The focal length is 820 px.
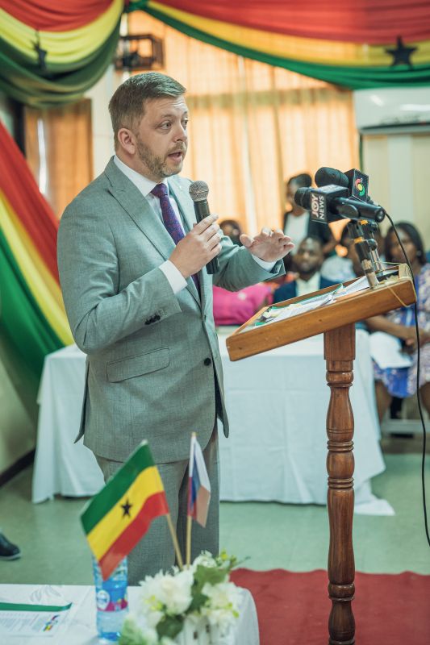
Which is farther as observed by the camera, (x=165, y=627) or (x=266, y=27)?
(x=266, y=27)

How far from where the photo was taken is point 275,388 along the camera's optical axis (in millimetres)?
3631

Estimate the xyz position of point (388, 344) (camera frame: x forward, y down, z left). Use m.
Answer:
(4.37, 0.12, -0.92)

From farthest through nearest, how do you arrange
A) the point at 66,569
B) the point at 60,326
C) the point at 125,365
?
1. the point at 60,326
2. the point at 66,569
3. the point at 125,365

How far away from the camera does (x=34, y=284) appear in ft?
13.5

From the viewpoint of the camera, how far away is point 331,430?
75.6 inches

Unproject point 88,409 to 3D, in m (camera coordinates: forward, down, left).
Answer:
(2.05, 0.22, 0.32)

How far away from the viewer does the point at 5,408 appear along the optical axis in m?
4.25

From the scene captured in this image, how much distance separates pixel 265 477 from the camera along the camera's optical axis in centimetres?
371

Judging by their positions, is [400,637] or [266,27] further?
[266,27]

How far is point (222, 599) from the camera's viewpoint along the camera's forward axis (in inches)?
52.6

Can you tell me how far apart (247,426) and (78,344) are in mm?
1914

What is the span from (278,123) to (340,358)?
163 inches

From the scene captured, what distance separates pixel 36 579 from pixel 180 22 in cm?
382

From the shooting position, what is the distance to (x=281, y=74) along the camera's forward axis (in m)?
5.71

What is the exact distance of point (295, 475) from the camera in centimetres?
366

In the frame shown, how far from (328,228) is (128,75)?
6.23 feet

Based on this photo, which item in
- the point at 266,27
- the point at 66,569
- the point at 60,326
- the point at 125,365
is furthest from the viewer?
the point at 266,27

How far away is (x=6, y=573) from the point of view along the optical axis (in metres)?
3.08

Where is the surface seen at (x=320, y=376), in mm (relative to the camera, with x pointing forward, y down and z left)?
(3576, 237, -460)

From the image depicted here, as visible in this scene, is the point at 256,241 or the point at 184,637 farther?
the point at 256,241

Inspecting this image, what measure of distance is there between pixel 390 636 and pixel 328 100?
13.4 feet

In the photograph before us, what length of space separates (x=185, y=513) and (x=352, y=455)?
448 mm
